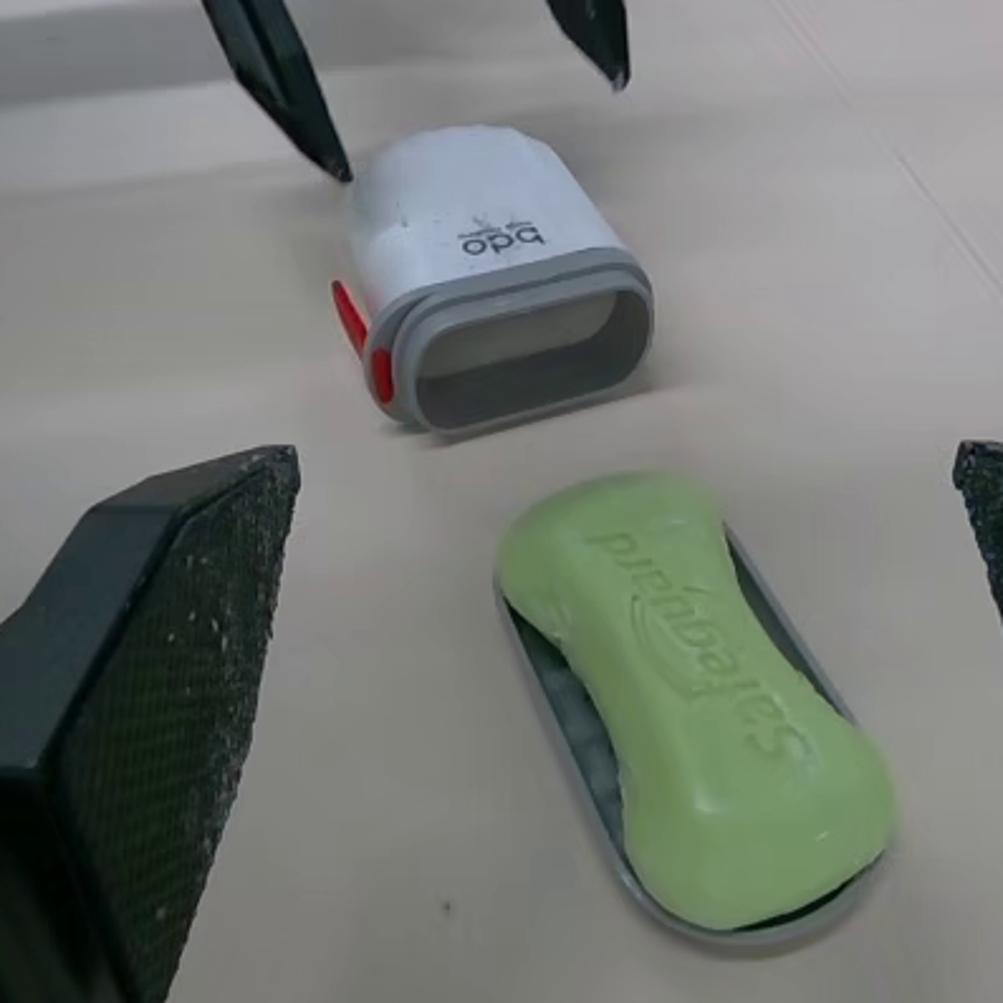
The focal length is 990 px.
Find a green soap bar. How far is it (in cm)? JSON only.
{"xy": [759, 802], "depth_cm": 17.2}
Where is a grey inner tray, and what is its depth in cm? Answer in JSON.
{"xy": [567, 708], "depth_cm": 20.6}
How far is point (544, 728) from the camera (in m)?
0.203
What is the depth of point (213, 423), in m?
0.259
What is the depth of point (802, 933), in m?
0.174
